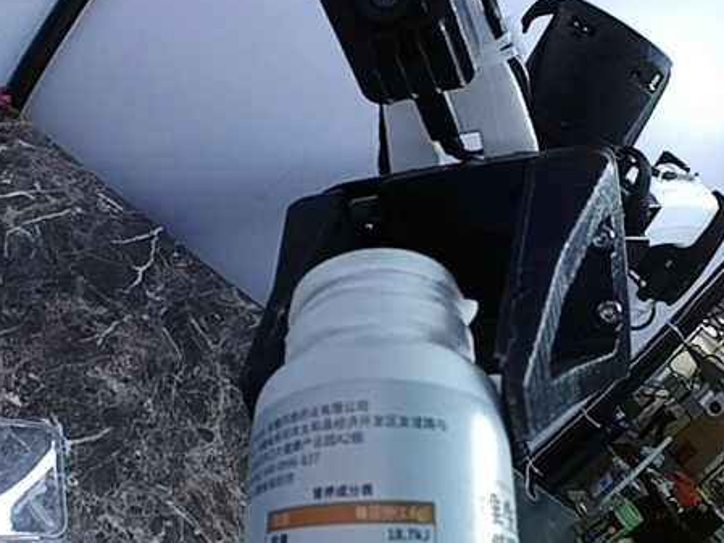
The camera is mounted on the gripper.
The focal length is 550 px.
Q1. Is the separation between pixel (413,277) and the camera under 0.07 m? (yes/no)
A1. No.

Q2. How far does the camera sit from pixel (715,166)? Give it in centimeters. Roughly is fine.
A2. Roughly 71 cm.

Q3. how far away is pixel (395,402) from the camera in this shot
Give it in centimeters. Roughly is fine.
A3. Roughly 8 cm.

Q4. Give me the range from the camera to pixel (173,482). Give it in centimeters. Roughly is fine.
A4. Roughly 37 cm.

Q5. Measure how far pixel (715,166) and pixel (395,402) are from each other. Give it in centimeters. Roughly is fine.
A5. Roughly 84 cm.

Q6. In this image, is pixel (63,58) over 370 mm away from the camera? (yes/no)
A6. Yes.

